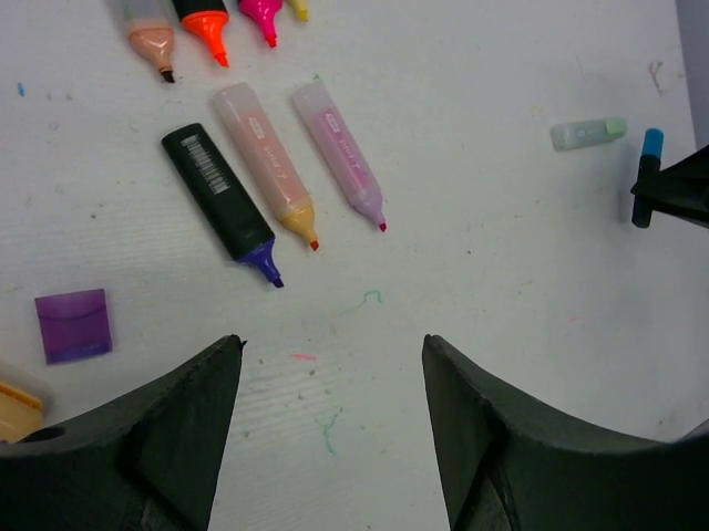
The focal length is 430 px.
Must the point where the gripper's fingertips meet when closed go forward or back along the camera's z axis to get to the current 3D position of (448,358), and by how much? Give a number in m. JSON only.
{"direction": "back", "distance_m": 0.032}

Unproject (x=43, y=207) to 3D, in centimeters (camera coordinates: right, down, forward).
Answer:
(-14.7, -2.8, 19.7)

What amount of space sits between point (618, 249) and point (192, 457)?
48.5 cm

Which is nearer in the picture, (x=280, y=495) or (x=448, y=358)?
(x=448, y=358)

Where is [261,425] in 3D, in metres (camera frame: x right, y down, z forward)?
(-0.056, 0.089, 0.243)

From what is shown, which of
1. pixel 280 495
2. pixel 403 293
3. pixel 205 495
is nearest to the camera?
pixel 205 495

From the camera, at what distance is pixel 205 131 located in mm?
230

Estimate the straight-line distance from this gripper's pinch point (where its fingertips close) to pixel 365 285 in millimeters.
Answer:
140

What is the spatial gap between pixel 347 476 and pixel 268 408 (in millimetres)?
71

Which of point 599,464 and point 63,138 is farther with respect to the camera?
point 63,138

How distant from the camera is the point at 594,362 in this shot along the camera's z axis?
1.379 feet

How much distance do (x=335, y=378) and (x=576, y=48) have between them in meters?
0.425

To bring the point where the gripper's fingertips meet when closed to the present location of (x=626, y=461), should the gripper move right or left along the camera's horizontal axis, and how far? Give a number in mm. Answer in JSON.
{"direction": "right", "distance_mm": 36}

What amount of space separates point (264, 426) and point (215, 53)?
0.687 feet

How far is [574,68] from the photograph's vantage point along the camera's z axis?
44.2 cm

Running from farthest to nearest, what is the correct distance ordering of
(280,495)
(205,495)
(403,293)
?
(403,293) → (280,495) → (205,495)

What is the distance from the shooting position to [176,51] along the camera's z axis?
9.21 inches

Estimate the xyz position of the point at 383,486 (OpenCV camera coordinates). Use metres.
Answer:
(0.015, 0.143, 0.283)

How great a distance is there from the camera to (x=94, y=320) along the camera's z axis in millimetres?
194

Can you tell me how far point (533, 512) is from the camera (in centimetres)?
6.4

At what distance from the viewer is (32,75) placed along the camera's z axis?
0.199 m

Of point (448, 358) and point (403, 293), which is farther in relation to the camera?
point (403, 293)

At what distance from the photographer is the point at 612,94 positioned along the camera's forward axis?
480 millimetres

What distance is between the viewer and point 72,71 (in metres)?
0.208

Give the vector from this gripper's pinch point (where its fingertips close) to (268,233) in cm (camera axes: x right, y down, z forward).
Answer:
(-4.3, -4.4, 9.0)

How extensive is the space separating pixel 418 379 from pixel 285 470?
10.8 centimetres

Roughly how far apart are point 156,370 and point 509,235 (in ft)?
0.938
